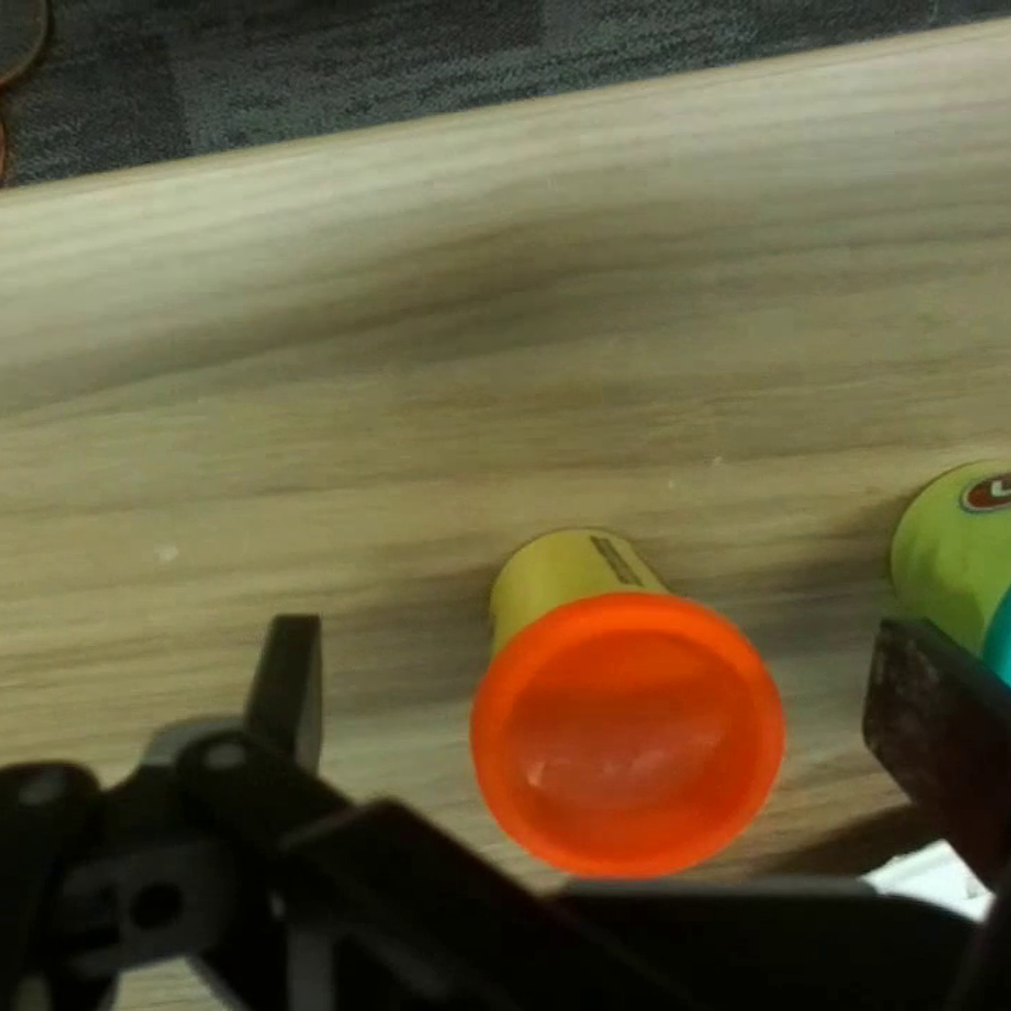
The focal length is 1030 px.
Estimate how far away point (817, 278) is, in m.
0.196
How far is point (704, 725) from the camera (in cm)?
16.8
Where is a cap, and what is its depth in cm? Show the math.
Pixel: (628, 732)
Edge pixels: (471, 735), (782, 735)
Size in the image = 782 - 471 = 311 px
Real size: about 5.0 cm
Distance = focal length * real size / size in the image = 1030 * 5.0 / 311 = 16.6 cm
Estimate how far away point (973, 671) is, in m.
0.136
